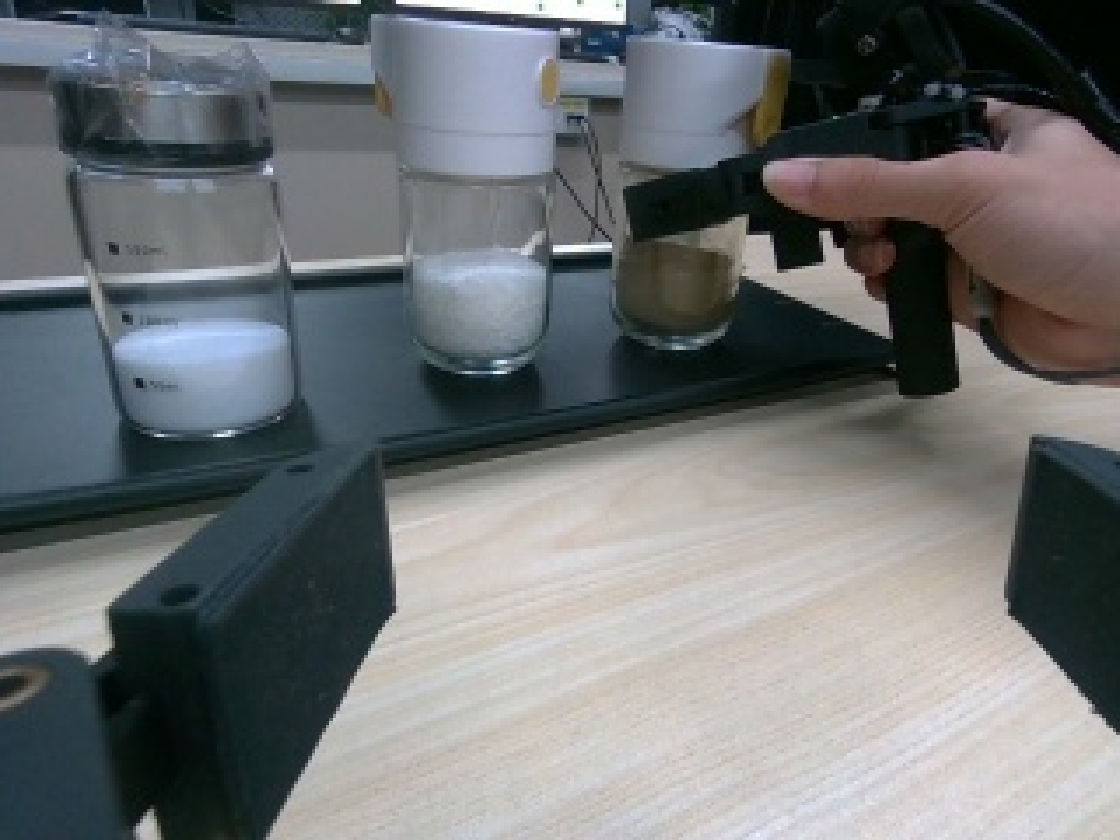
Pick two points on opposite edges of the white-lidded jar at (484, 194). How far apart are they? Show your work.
True span ≈ 5.5 cm
Endpoints: (400, 194), (551, 194)
Span in pixels = 551 - 400 = 151 px
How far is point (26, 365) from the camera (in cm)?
28.5
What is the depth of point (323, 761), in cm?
15.3
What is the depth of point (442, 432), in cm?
25.5
